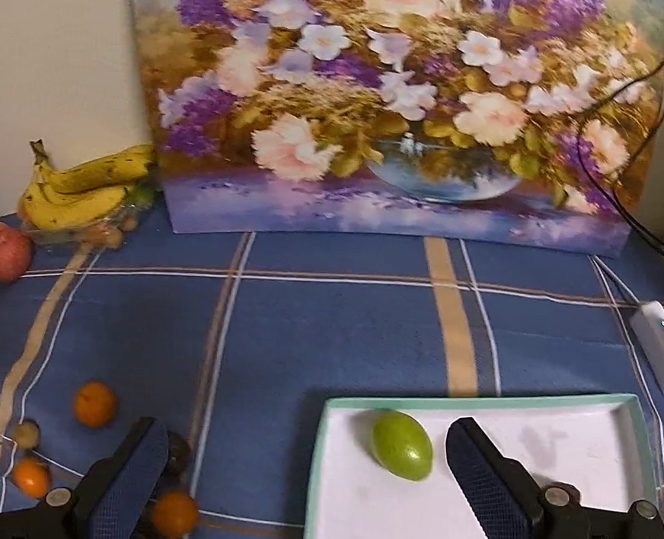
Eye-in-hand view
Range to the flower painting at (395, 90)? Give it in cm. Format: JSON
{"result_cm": 32}
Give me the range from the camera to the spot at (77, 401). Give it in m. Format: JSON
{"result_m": 0.23}
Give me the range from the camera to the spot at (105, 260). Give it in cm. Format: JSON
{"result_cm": 38}
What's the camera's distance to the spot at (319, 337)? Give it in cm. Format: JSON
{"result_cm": 31}
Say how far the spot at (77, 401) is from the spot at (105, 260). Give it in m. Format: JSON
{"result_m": 0.20}
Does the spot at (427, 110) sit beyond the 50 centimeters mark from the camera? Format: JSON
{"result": false}
